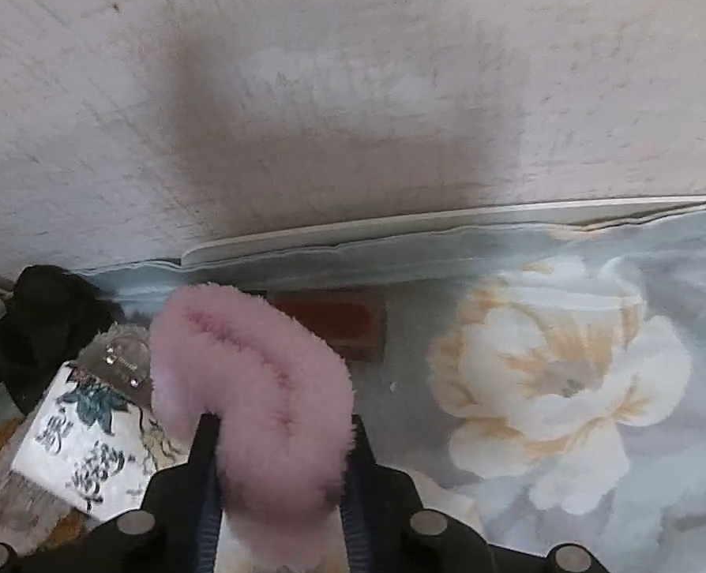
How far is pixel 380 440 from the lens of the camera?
168mm

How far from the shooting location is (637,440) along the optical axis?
150mm

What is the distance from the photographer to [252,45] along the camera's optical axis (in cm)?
11.6

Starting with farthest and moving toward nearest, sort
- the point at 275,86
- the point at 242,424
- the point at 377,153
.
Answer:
the point at 377,153 → the point at 275,86 → the point at 242,424

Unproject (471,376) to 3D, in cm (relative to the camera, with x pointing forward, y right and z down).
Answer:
(17.1, 4.4, 3.2)

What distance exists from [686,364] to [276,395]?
15.6 cm

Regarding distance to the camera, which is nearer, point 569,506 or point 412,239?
point 569,506

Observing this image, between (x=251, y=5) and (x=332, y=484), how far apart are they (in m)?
0.115

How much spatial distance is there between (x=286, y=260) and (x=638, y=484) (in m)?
0.163

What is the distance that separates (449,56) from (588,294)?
0.104m

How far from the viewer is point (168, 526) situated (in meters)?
0.073

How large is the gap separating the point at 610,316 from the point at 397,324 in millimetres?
85

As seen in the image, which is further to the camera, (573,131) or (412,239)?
(412,239)

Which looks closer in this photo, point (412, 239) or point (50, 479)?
point (50, 479)

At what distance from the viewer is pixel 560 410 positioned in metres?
0.161

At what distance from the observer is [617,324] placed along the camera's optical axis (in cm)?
16.7

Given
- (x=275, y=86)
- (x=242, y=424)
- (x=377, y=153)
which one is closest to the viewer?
(x=242, y=424)

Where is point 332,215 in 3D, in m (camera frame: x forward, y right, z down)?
(0.188, -0.008, -0.028)

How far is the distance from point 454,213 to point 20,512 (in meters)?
0.207

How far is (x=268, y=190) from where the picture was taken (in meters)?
0.174

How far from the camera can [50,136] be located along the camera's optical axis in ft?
0.437

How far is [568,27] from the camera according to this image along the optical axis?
11.5 centimetres

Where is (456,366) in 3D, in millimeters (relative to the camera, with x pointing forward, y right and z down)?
(173, 38, 29)
